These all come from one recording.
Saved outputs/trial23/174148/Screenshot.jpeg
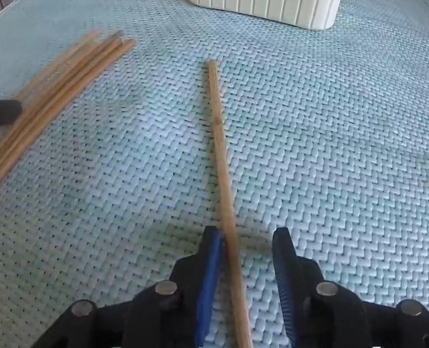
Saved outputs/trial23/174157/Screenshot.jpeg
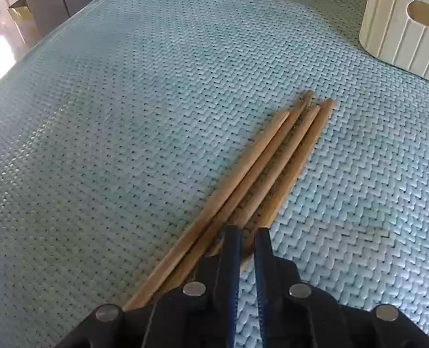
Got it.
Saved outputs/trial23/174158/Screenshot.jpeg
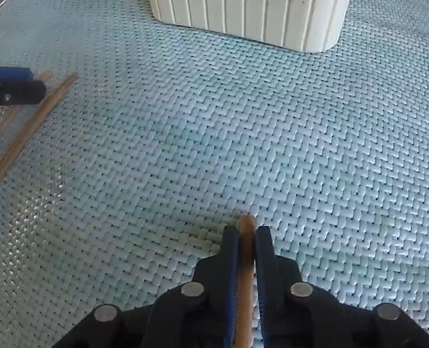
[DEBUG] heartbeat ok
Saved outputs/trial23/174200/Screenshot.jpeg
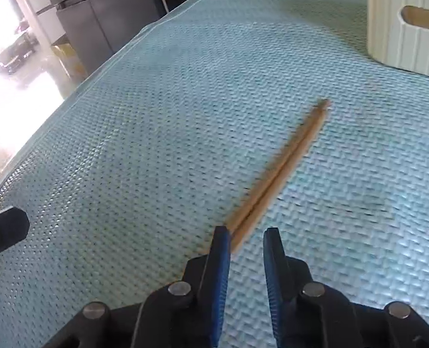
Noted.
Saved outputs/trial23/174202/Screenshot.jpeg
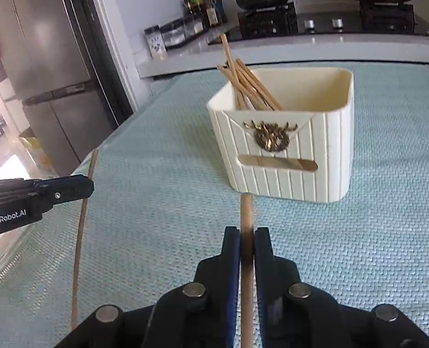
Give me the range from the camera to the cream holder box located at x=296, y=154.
About 28.8cm

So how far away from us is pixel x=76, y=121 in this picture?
About 117.3cm

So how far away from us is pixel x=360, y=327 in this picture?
About 6.0cm

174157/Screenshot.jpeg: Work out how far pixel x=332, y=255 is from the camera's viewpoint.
About 12.1cm

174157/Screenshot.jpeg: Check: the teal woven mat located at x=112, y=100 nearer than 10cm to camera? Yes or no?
No

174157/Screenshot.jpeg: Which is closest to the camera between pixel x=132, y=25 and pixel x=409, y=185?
Pixel x=409, y=185

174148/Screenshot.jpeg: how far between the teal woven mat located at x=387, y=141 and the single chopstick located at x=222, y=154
About 11.2cm

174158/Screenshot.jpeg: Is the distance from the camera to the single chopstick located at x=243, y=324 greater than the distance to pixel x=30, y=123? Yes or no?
No

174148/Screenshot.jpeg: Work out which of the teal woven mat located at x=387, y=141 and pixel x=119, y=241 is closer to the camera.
Pixel x=119, y=241

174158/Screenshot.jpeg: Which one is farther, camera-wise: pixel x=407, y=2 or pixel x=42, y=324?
Pixel x=407, y=2

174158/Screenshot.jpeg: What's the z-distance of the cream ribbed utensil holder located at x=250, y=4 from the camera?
About 15.9cm

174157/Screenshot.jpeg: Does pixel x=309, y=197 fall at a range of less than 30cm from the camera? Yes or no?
Yes

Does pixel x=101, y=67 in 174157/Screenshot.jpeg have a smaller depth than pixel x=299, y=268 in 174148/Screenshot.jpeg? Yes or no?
No

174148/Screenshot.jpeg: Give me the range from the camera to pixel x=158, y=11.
About 25.8cm

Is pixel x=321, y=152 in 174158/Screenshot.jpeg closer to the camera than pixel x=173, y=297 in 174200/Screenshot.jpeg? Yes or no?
No

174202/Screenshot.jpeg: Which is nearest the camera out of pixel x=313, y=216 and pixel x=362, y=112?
Pixel x=313, y=216

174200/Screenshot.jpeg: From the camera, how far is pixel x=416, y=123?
About 16.6cm

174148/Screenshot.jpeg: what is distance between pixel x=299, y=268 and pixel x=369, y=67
About 19.9cm

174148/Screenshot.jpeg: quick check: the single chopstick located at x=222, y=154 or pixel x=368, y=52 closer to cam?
The single chopstick located at x=222, y=154

